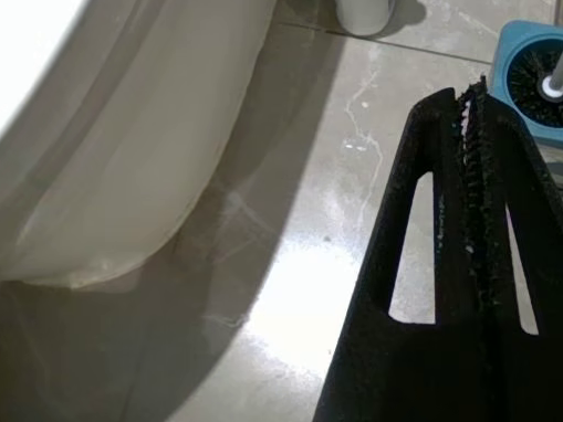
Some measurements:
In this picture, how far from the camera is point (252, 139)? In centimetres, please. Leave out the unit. 73.0
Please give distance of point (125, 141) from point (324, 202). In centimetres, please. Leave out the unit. 22.2
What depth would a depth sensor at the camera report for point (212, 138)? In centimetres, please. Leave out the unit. 70.4
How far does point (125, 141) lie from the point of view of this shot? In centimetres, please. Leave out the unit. 55.4
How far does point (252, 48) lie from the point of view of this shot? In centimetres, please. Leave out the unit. 73.1
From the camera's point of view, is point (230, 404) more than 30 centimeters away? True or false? true
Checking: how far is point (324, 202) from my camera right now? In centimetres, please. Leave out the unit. 70.4
